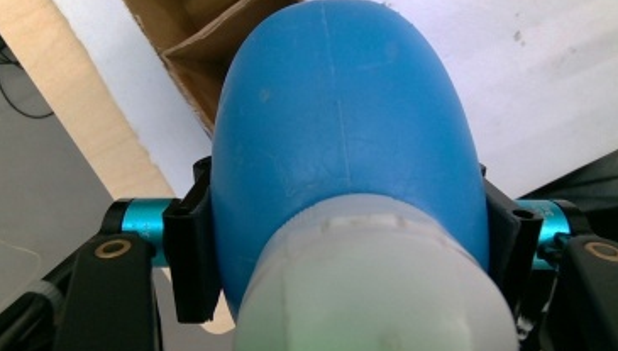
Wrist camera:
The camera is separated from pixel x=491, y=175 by 41.5 centimeters.
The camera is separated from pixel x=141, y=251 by 7.1 centimeters.
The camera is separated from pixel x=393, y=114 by 8.0 centimeters.
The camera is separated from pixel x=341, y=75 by 8.2 centimeters.
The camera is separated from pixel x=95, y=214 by 114.0 centimeters.
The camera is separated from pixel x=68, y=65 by 40.9 centimeters.
